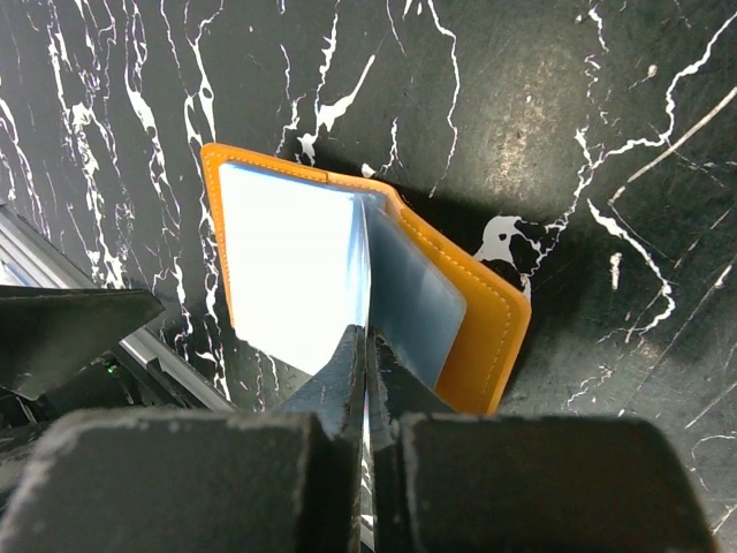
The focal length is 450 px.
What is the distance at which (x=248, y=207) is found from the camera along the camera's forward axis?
189 millimetres

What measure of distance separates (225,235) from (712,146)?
179 mm

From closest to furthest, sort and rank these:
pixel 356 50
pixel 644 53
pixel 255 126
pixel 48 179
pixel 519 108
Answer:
1. pixel 644 53
2. pixel 519 108
3. pixel 356 50
4. pixel 255 126
5. pixel 48 179

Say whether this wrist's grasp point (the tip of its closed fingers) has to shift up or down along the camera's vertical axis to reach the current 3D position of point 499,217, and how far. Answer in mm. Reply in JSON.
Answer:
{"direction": "up", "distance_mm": 40}

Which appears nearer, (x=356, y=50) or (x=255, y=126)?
(x=356, y=50)

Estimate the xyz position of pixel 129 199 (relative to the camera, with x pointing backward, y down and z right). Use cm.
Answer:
(-29.5, -5.4, -16.1)

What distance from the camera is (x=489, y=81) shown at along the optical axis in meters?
0.131

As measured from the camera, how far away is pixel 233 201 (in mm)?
193

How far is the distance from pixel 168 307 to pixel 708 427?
1.006 ft

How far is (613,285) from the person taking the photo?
130 mm

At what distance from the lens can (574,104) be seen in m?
0.120

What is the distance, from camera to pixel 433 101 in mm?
143

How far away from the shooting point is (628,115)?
0.371ft

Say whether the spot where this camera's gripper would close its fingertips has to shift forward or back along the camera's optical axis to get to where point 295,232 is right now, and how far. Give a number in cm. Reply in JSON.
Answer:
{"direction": "forward", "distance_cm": 2.9}

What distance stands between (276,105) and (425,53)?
2.84 inches

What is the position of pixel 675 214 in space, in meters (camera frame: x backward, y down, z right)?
(-0.115, -0.017, 0.078)

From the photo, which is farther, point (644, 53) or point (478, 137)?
point (478, 137)

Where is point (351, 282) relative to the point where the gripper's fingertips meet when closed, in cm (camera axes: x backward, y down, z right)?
(-1.7, -1.9, -0.6)

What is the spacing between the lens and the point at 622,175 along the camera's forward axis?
0.119 m

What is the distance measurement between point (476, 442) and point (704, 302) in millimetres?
116

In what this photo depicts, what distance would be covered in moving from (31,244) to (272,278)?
1.355ft

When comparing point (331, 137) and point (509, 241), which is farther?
point (331, 137)

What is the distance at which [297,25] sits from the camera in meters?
0.165

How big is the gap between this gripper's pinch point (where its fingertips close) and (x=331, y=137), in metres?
0.080

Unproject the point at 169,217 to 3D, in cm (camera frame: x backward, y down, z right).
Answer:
(-27.1, -3.9, -12.3)

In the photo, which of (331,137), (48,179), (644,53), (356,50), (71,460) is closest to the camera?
(71,460)

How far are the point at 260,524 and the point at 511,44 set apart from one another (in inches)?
5.23
